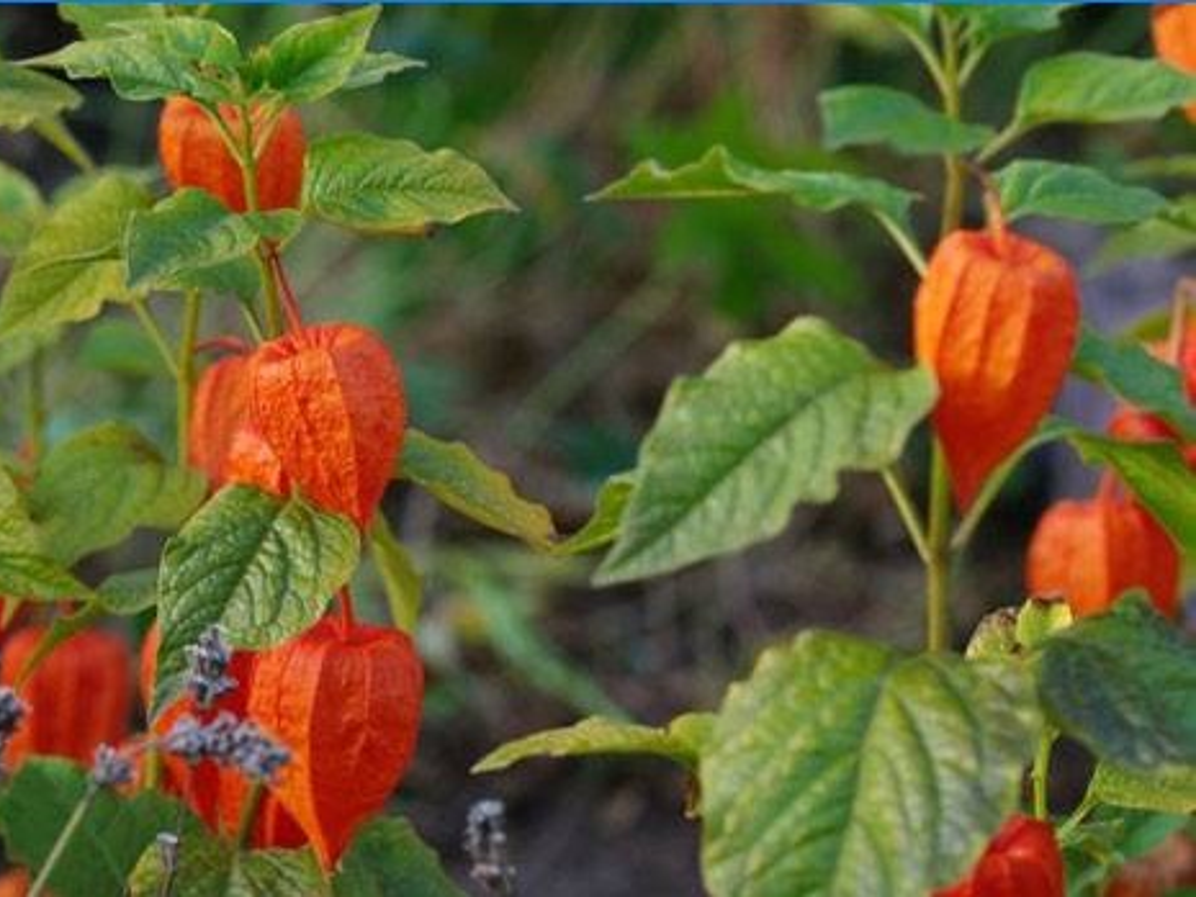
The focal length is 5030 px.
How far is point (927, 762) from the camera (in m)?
0.91
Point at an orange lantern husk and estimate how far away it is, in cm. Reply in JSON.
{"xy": [994, 345], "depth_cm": 92.8}
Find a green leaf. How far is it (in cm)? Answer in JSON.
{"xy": [760, 445], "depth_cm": 91.0}
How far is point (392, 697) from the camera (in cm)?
98.3
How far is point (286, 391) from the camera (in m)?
0.97
